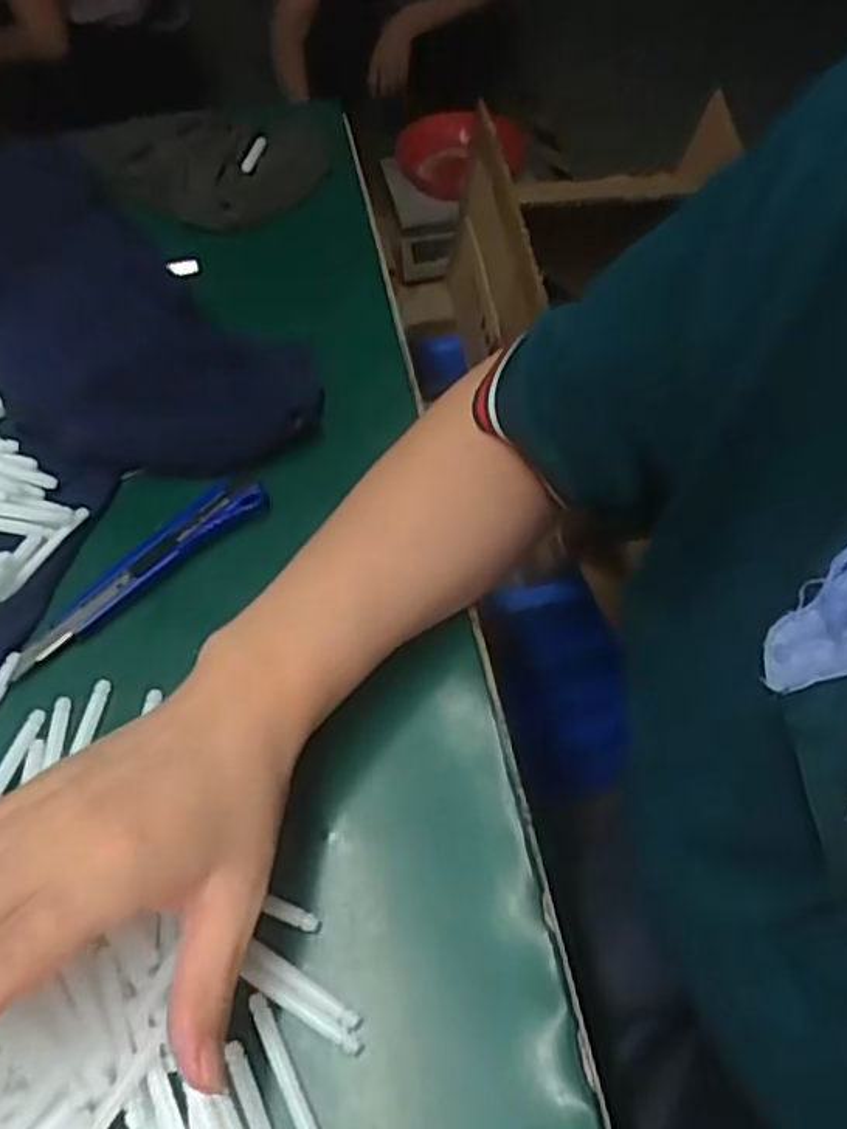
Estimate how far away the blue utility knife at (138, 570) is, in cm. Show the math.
Edges: (14, 667), (266, 490)
Physical size across the view ≈ 14.4 cm
Size in the image = sqrt((266 - 14)^2 + (667 - 490)^2) = 308 px
Focal length ≈ 880 px
Distance = focal length * physical size / size in the image = 880 * 14.4 / 308 = 41.1 cm
